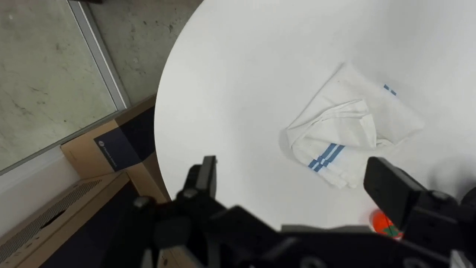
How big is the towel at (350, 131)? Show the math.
Real size ≈ 21.5 cm
Edges: (316, 172), (389, 87)
Size in the image = √((389 - 316)² + (172 - 87)²) = 112 px
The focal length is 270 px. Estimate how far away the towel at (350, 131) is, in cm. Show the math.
Depth = focal length × real size / size in the image = 270 × 21.5 / 112 = 51.8 cm
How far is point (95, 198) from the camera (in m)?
0.976
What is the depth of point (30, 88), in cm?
184.9
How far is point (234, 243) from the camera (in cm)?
8.6
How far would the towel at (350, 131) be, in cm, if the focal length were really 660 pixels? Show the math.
Depth = focal length × real size / size in the image = 660 × 21.5 / 112 = 126.7 cm
